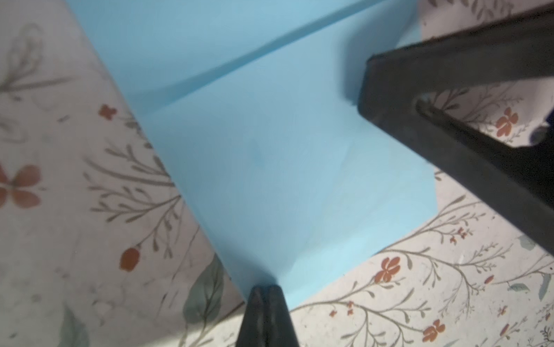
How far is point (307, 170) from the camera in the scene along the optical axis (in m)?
0.086

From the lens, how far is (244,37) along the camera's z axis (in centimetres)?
6.6

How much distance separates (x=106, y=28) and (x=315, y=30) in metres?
0.057

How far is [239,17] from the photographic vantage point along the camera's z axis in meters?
0.064

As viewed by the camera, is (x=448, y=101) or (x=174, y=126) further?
(x=448, y=101)

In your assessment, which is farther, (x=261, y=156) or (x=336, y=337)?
(x=336, y=337)

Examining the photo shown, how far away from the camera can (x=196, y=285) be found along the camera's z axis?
87 millimetres

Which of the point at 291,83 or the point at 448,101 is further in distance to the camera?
the point at 448,101

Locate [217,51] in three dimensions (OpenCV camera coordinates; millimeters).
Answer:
(-17, -32, 65)

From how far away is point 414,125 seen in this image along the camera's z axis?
0.069 m

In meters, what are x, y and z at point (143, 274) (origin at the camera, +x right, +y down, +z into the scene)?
(-0.045, 0.032, 0.078)

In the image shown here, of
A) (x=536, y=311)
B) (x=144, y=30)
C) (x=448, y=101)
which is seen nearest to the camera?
(x=144, y=30)

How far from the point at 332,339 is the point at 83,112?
0.139m

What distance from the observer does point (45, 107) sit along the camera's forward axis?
0.184 ft

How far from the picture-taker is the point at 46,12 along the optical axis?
0.051 meters

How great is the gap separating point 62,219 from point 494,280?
23.4cm

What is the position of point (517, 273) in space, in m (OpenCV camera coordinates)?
(0.166, 0.064, 0.171)

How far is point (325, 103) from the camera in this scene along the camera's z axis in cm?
8.0

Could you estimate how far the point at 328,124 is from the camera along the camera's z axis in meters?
0.083

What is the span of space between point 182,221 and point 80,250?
3.0 cm

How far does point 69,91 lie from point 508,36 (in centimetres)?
10.4

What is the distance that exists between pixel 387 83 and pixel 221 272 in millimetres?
81

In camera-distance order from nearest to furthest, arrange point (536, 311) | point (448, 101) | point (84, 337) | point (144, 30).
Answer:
1. point (144, 30)
2. point (84, 337)
3. point (448, 101)
4. point (536, 311)
